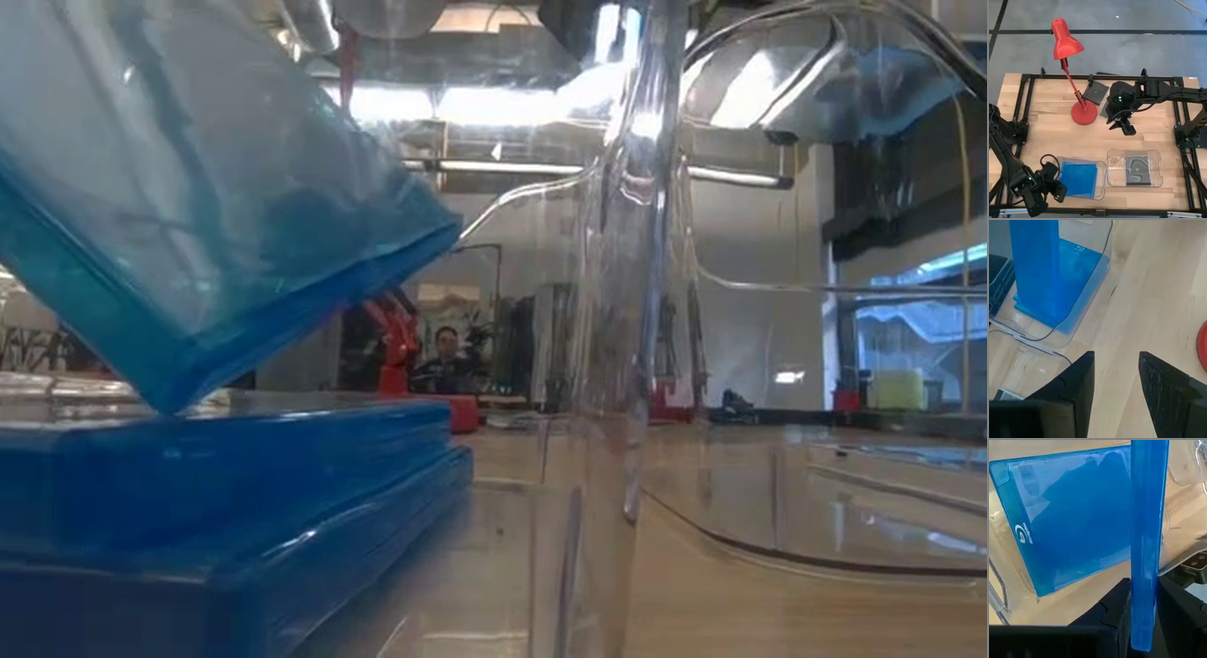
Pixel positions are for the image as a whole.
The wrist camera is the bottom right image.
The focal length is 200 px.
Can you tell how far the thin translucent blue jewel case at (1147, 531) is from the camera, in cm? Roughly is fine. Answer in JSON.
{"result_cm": 8}
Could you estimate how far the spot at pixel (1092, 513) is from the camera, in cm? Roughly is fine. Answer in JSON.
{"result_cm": 24}
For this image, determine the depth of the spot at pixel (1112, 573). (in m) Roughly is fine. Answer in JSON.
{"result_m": 0.29}
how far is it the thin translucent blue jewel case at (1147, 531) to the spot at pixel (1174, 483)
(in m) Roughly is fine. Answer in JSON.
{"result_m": 0.29}
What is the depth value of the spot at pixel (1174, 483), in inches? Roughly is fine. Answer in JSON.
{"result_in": 13}
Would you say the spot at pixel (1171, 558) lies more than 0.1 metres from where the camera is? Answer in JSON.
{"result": true}
